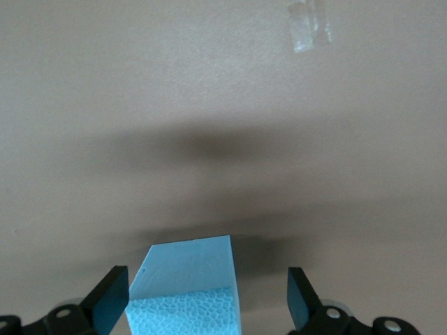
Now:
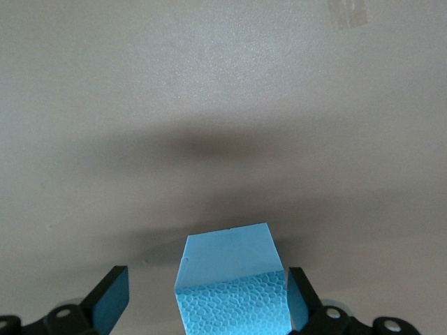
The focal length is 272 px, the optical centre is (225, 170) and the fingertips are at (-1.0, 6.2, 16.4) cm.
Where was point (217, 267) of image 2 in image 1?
[170, 279]
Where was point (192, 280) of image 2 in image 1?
[143, 293]
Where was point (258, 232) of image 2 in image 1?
[219, 245]
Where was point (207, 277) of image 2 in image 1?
[158, 290]
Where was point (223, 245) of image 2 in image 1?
[182, 256]
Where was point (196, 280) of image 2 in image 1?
[147, 292]
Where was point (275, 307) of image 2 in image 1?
[223, 322]
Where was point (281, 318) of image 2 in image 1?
[229, 333]
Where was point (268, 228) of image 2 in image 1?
[230, 241]
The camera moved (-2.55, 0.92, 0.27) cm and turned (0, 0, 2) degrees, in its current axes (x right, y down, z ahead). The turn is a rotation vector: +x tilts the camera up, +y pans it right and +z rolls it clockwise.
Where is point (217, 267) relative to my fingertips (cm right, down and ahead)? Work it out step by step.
Match in image 1: (170, 279)
Lens distortion: small
Without the rotation = (170, 279) rotated by (0, 0, -2) degrees = (174, 281)
Parallax in x = 174 - 217 = -43 px
Pixels from centre = 174 - 225 = -51 px
Depth = (focal length × move right - pixels from centre × move ahead) / parallax = (272 × (-2.55) - (-51) × 0.27) / (-43) = (-693.6 - (-13.77)) / (-43) = -679.83 / (-43) = 15.8 cm
Right of the camera = (x - centre x) × depth / focal length = (217 - 225) × 15.8 / 272 = -0.5 cm
Down from the camera = (y - centre y) × depth / focal length = (267 - 170) × 15.8 / 272 = 5.6 cm
From the fingertips = (right, down, depth) - fingertips = (-0.5, 5.6, 15.8) - (-1.0, 6.2, 16.4) = (0.5, -0.6, -0.6) cm
Between the fingers? yes
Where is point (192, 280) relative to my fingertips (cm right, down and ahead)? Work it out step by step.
Match in image 1: (143, 293)
Lens distortion: small
Without the rotation = (143, 293) rotated by (0, 0, -2) degrees = (147, 296)
Parallax in x = 147 - 192 = -45 px
Pixels from centre = 147 - 225 = -78 px
Depth = (focal length × move right - pixels from centre × move ahead) / parallax = (272 × (-2.55) - (-78) × 0.27) / (-45) = (-693.6 - (-21.06)) / (-45) = -672.54 / (-45) = 14.9 cm
Right of the camera = (x - centre x) × depth / focal length = (192 - 225) × 14.9 / 272 = -1.8 cm
Down from the camera = (y - centre y) × depth / focal length = (280 - 170) × 14.9 / 272 = 6.0 cm
From the fingertips = (right, down, depth) - fingertips = (-1.8, 6.0, 14.9) - (-1.0, 6.2, 16.4) = (-0.8, -0.2, -1.5) cm
Between the fingers? yes
